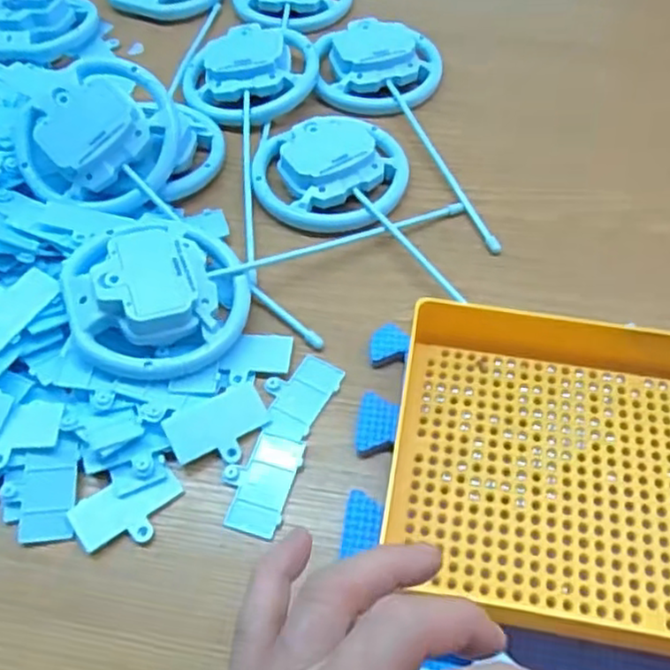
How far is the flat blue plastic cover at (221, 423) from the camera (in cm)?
35.1
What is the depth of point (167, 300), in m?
0.36
